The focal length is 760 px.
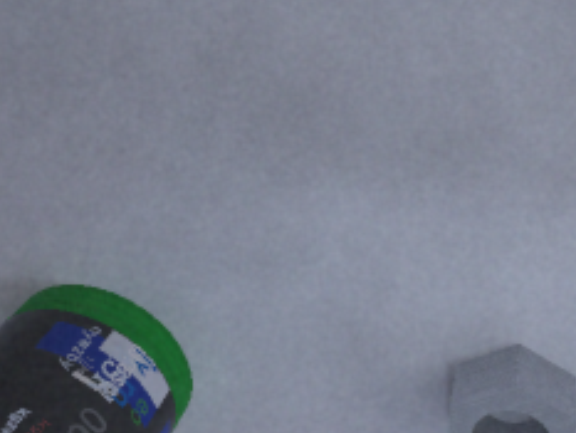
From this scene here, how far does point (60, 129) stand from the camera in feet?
0.80

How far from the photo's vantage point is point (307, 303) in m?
0.25

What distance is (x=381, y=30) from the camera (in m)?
0.20

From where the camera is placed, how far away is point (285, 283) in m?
0.25
